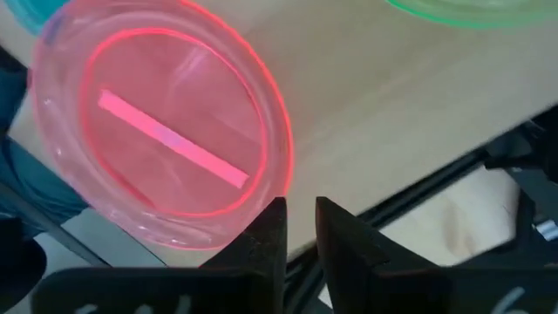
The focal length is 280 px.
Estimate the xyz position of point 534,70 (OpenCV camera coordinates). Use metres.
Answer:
(0.123, -0.042, 0.134)

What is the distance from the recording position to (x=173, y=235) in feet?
0.667

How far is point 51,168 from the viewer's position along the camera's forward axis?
0.199 m

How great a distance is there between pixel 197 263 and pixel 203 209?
5.6 centimetres

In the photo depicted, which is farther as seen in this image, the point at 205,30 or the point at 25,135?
the point at 25,135

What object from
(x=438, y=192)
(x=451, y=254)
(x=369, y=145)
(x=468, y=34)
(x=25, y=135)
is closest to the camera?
(x=468, y=34)

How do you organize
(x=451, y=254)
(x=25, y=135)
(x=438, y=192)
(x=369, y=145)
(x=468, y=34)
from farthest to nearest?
1. (x=451, y=254)
2. (x=438, y=192)
3. (x=25, y=135)
4. (x=369, y=145)
5. (x=468, y=34)

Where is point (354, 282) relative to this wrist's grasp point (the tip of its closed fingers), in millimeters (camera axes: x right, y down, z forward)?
(8, 11, -41)

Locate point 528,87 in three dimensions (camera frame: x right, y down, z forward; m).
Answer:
(0.123, -0.035, 0.137)

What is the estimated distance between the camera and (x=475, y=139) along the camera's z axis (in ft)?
0.487

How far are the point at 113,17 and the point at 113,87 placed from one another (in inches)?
1.50

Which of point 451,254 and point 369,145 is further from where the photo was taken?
point 451,254

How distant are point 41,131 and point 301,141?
6.71 inches

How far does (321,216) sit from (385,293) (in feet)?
0.132

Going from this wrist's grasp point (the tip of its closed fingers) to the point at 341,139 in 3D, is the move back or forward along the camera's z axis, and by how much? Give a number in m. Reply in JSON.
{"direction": "forward", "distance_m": 0.053}

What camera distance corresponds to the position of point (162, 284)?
0.035m

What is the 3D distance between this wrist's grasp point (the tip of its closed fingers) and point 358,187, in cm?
7.5

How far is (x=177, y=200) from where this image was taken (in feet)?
0.613

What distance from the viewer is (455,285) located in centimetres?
3.6

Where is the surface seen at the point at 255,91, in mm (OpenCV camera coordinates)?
(-11, -35, 148)

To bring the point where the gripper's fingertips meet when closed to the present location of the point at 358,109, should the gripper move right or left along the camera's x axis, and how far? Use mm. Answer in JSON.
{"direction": "right", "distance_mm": 34}

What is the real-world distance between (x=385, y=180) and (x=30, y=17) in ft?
1.299

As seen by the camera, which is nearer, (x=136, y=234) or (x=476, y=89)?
(x=476, y=89)

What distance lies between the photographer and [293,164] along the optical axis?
0.171m

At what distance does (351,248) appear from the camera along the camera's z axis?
2.71 inches

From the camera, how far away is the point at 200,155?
0.168 meters

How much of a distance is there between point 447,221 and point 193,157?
0.910ft
